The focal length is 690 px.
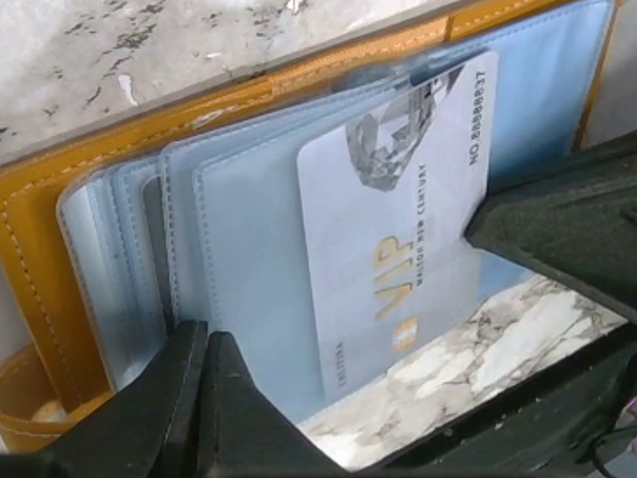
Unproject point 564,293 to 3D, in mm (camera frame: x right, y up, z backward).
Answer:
(94, -22, -277)

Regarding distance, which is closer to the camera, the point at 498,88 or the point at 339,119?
the point at 339,119

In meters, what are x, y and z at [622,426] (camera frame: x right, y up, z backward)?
(0.170, -0.106, -0.405)

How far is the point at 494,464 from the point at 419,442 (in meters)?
0.07

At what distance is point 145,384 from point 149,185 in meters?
0.04

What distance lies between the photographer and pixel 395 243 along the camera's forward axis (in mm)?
169

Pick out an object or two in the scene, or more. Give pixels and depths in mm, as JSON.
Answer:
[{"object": "pale card", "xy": [391, 227], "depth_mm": 164}]

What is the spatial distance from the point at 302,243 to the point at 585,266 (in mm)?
81

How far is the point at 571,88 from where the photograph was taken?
18.2cm

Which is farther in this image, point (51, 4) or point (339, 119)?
point (339, 119)

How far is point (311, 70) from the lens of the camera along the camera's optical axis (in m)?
0.14

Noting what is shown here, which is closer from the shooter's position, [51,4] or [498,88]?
[51,4]

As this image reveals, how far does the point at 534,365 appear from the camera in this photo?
0.30 metres

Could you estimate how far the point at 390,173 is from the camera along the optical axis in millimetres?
154

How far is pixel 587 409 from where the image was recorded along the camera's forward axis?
1.257ft

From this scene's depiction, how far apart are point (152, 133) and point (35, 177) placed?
0.02 m

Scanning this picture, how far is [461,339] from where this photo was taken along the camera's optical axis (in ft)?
0.81

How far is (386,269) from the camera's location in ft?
0.56
